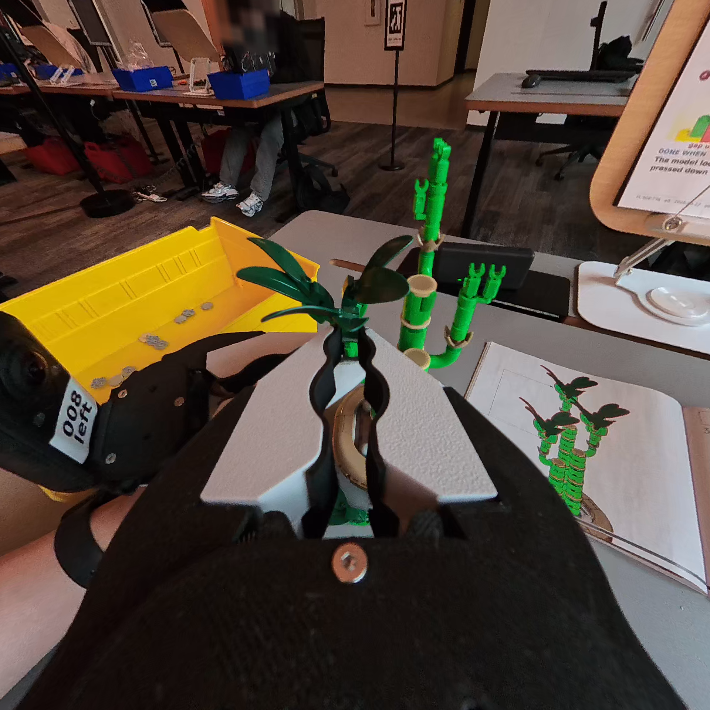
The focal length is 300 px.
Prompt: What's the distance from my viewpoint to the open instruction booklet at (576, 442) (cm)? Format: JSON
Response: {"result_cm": 28.7}

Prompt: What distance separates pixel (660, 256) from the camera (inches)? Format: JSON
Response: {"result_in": 62.7}

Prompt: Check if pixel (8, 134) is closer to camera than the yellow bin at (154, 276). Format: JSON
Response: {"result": false}

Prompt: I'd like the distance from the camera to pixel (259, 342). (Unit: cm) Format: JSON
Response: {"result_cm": 18.9}

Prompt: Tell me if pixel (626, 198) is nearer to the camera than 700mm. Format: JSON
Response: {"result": true}

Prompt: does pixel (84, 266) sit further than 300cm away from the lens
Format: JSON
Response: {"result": false}

